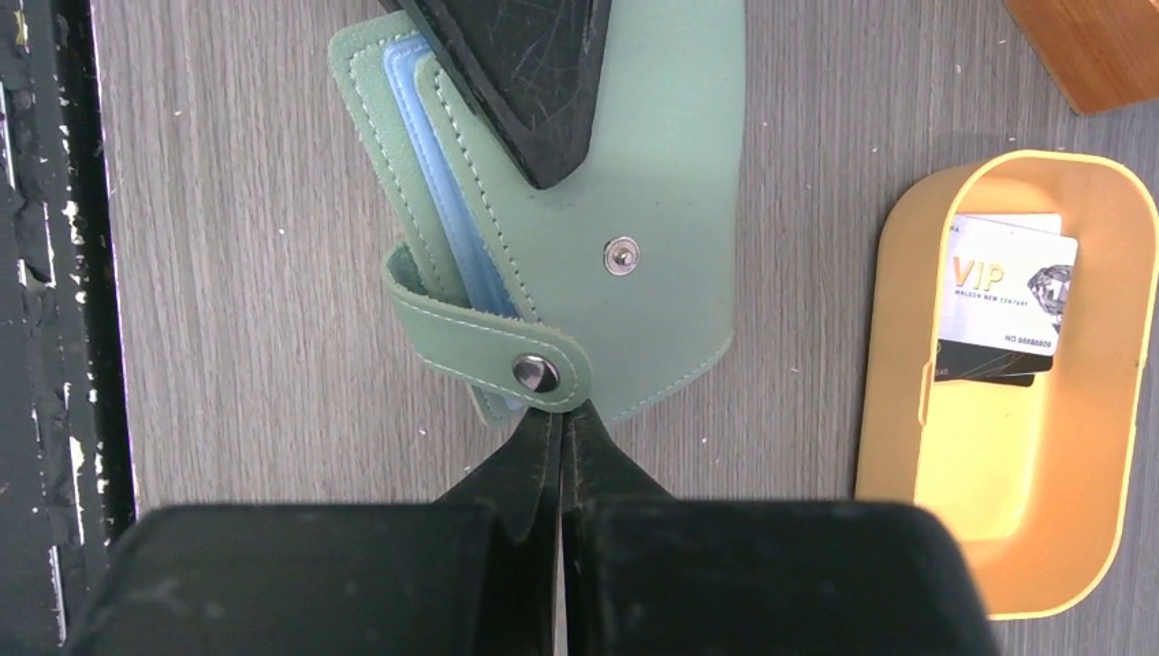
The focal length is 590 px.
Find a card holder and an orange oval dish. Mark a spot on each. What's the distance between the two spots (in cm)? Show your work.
Card holder: at (505, 253), depth ≈ 12.3 cm
Orange oval dish: at (1003, 457), depth ≈ 28.0 cm
Gap across the image ≈ 23.3 cm
Depth gap = 28.0 - 12.3 = 15.7 cm
Distance = √(gap across the image² + depth gap²) = √(23.3² + 15.7²) = 28.1 cm
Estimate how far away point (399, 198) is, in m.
0.121
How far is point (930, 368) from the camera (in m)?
0.224
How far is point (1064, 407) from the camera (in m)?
0.268
